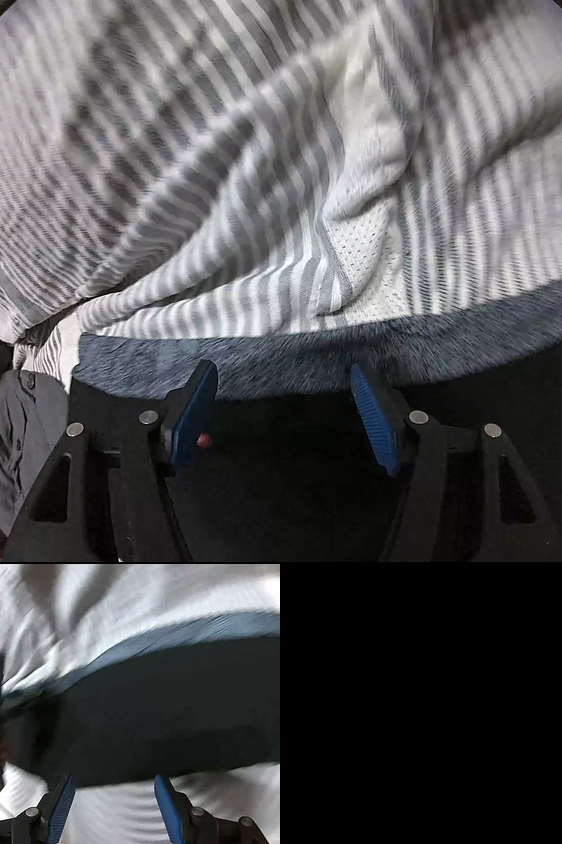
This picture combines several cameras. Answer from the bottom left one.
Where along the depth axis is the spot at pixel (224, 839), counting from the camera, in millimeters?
59 mm
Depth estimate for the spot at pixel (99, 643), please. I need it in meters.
0.284 m
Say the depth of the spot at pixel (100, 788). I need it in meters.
0.195 m
